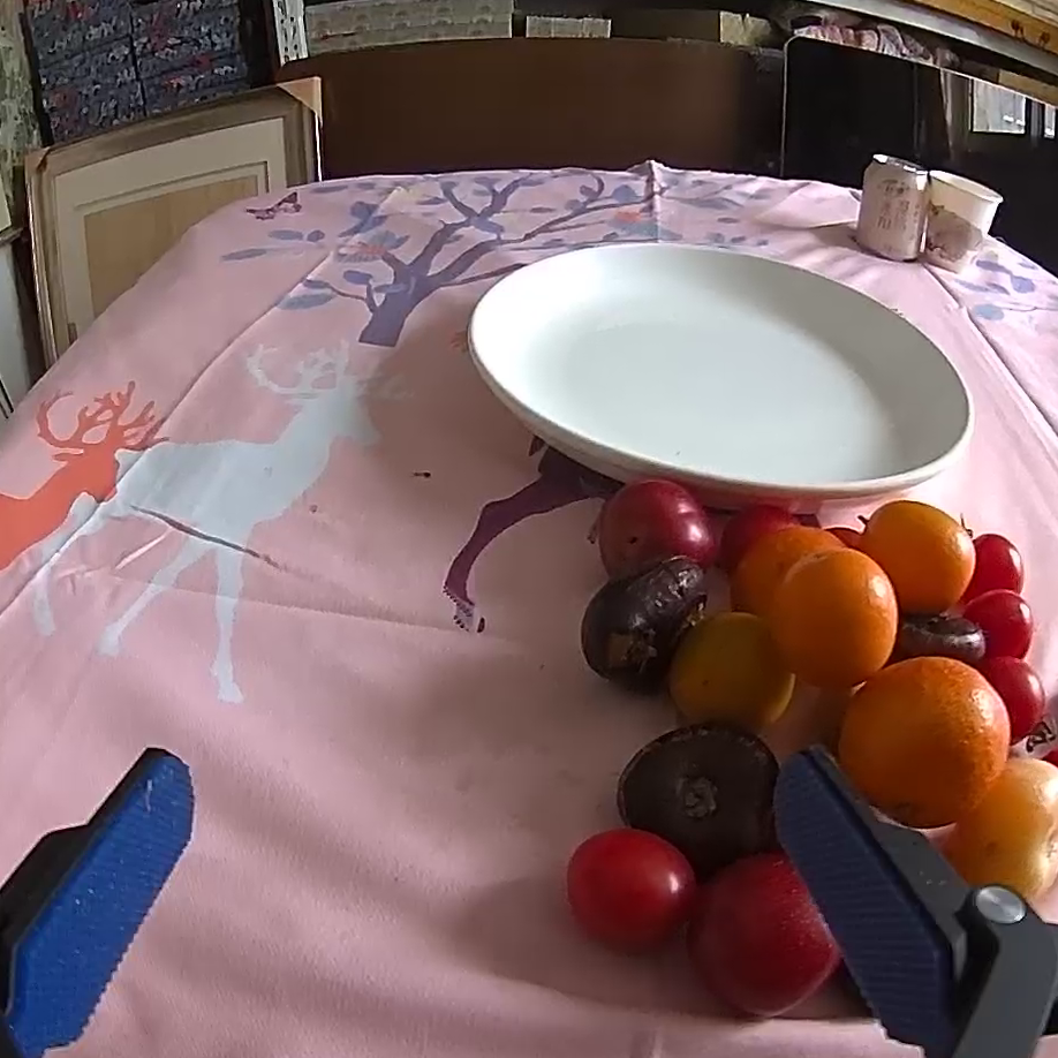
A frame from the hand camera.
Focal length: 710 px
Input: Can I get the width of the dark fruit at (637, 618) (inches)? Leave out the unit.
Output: 1.1
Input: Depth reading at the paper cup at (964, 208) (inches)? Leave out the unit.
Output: 18.2
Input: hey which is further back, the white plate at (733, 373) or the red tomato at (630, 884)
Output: white plate
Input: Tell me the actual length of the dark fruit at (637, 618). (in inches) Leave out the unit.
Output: 1.6
